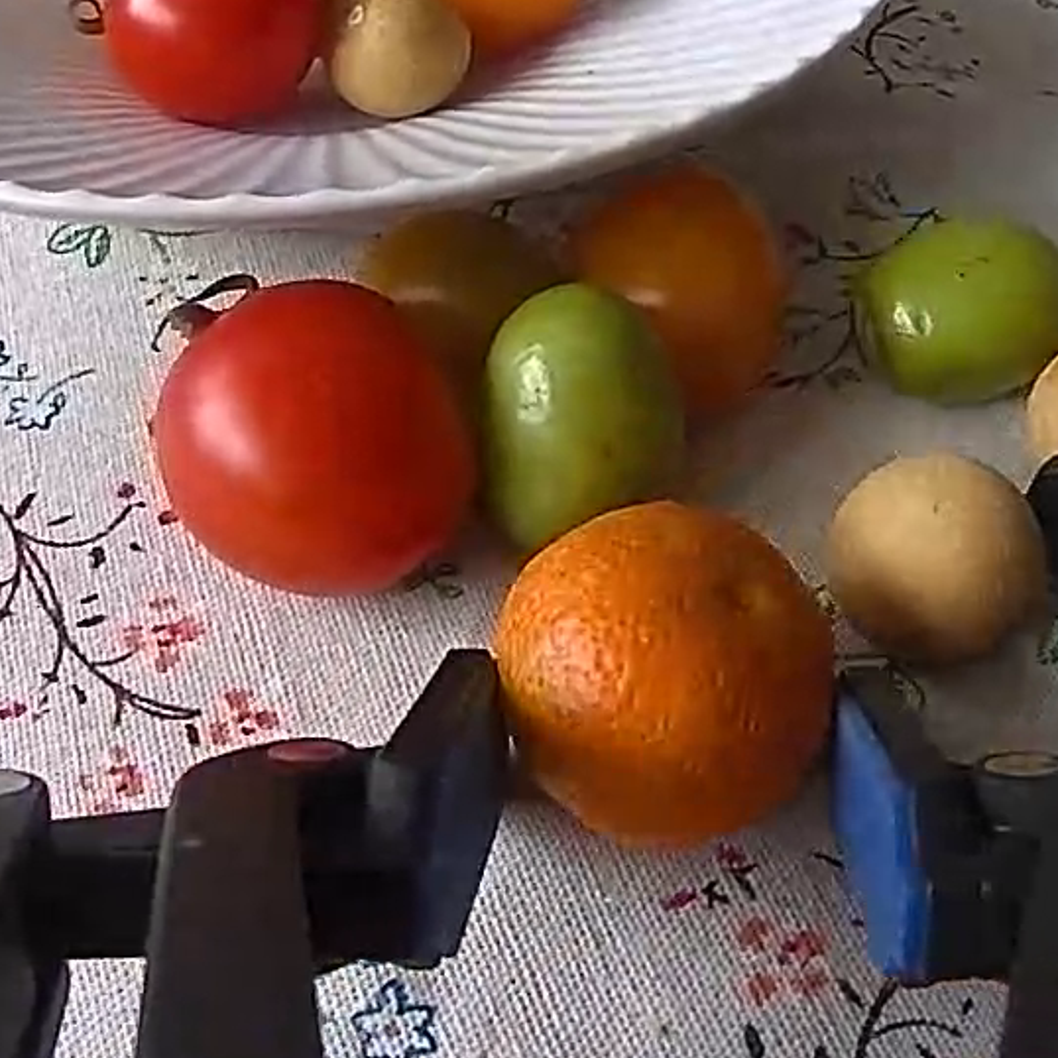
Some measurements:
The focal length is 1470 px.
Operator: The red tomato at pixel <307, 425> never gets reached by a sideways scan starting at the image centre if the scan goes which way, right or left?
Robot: right
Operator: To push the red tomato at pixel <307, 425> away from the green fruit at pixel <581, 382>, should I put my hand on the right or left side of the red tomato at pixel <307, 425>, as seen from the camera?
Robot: right
